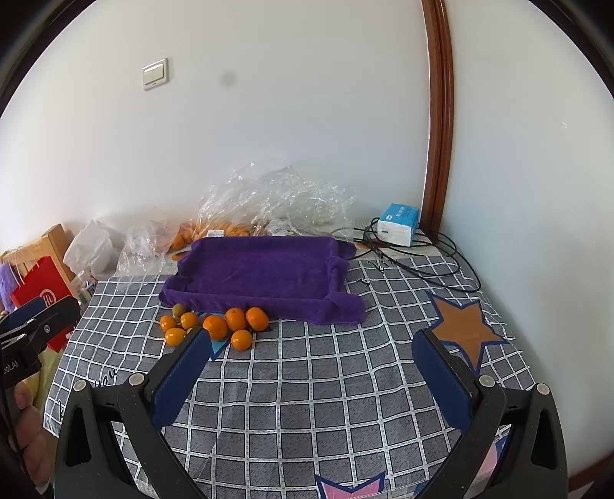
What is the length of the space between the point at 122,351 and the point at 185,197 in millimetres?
478

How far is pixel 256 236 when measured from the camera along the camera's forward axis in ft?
1.792

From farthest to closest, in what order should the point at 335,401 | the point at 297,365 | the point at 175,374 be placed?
the point at 297,365
the point at 335,401
the point at 175,374

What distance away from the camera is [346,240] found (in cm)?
57.9

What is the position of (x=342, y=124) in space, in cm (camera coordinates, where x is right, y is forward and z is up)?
(8.3, 55.2, 36.6)

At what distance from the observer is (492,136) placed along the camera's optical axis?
1.167ft

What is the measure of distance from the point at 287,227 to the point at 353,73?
17.96 inches

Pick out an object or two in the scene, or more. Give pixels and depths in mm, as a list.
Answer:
- tray [260,271]: 490 mm
- blue-white box [396,229]: 544 mm

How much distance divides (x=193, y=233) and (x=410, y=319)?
1.889ft

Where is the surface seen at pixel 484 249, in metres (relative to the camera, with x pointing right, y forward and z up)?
(0.418, 0.463, 0.029)

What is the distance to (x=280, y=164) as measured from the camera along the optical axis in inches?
23.63

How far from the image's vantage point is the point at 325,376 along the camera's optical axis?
298mm

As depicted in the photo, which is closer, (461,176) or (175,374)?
(175,374)

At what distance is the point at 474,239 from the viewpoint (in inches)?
19.61

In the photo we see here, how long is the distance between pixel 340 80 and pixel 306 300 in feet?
1.816

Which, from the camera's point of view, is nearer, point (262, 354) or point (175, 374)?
point (175, 374)

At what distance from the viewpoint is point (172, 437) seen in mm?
206

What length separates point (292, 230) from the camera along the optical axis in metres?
0.571
